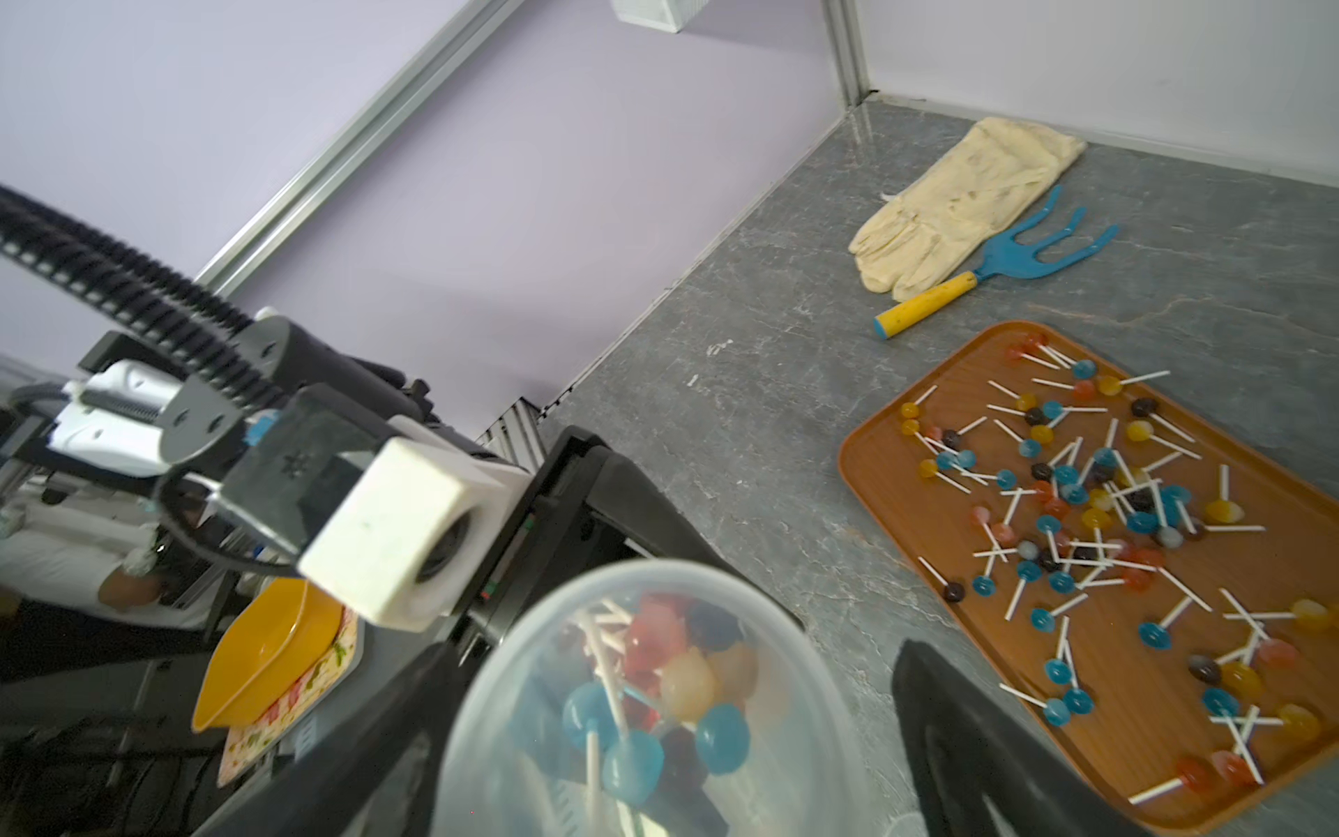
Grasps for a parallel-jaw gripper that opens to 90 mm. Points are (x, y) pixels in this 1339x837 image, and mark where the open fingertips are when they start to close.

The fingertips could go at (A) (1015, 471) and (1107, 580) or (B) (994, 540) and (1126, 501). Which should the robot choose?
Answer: A

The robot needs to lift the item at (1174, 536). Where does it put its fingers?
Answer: [[1075, 453], [1109, 577]]

